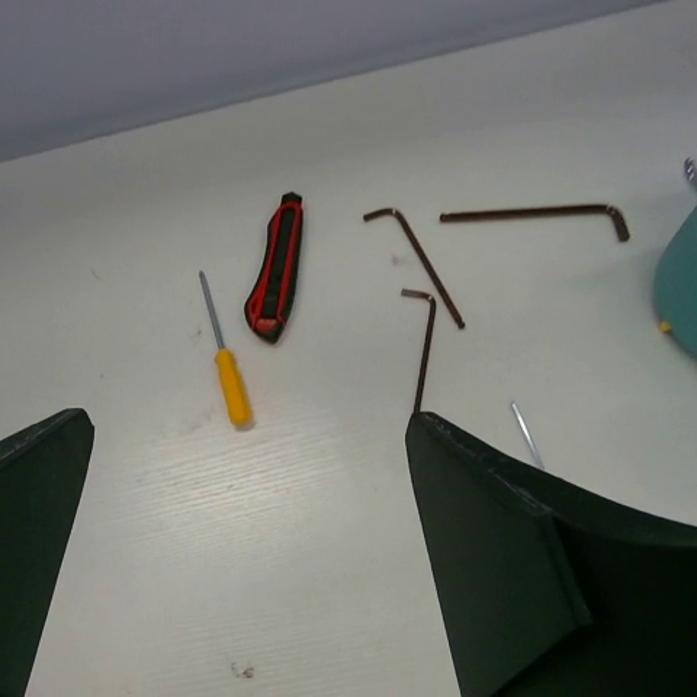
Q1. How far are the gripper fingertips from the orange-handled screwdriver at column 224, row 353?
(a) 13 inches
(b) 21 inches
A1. (a)

